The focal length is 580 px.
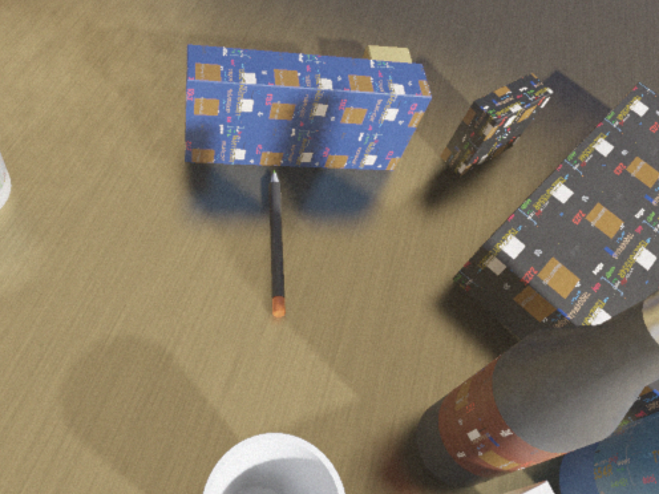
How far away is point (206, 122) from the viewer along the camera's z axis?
44.7 centimetres

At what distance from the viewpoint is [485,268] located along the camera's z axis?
0.452 metres

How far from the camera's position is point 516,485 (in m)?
0.410

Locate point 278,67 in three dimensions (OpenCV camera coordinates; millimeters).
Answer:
(-39, -136, 434)

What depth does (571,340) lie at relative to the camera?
10.83 inches

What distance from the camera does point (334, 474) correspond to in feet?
0.987

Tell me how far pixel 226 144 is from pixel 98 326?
6.93 inches

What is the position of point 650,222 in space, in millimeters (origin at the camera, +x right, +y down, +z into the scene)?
(267, -21, 493)

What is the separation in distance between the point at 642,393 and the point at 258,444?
0.925 ft

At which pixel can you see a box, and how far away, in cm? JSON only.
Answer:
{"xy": [494, 124], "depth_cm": 48.8}

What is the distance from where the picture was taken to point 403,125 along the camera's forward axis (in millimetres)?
480

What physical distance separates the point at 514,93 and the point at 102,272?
0.373m

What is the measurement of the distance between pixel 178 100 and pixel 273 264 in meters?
0.189

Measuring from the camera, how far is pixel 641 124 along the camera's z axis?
55.9 cm

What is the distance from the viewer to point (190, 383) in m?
0.392
